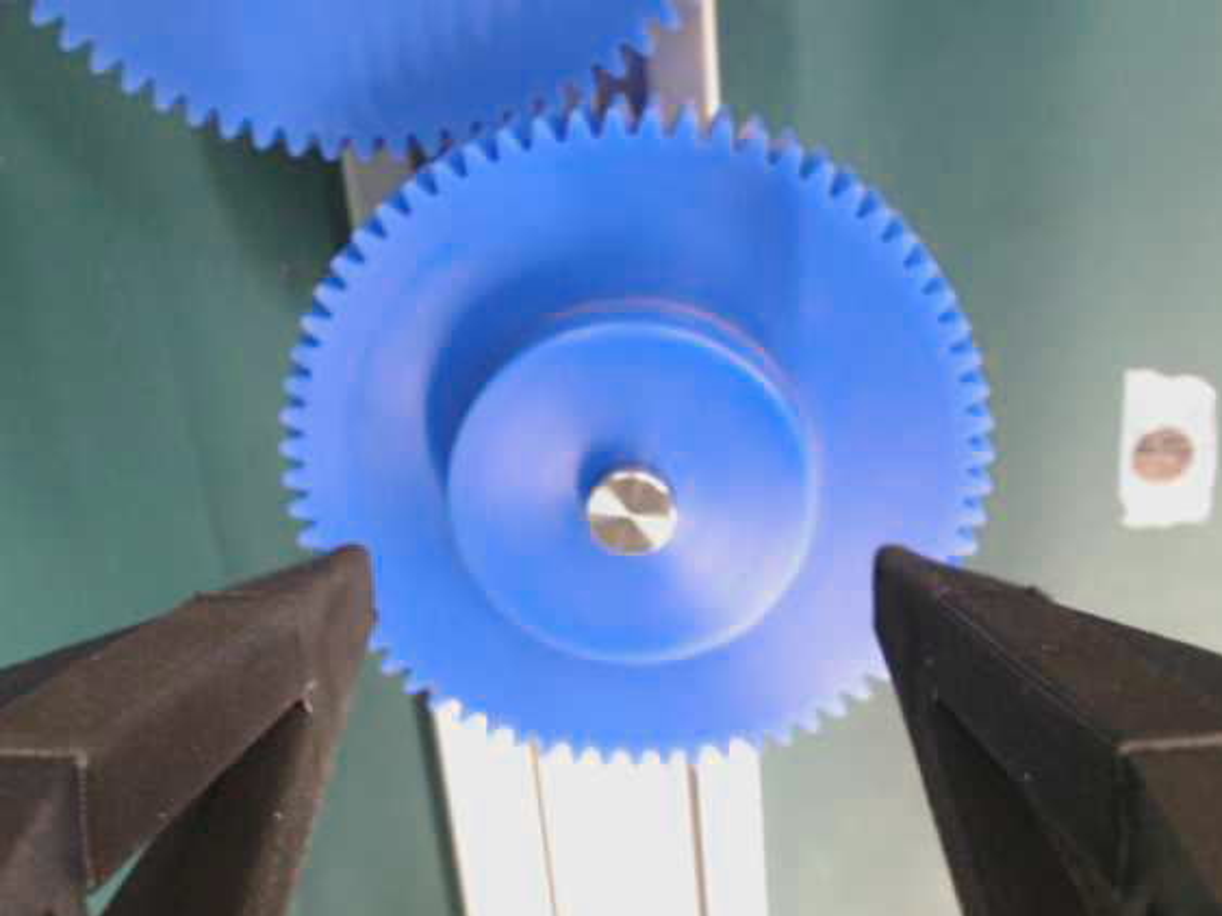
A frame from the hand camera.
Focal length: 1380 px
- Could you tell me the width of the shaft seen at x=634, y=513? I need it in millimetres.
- 12 mm.
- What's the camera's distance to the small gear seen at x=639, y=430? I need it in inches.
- 7.3 in.
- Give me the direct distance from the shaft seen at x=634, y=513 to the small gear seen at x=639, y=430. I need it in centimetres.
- 1.1 cm.
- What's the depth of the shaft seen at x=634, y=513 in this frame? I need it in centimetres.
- 18.4 cm.
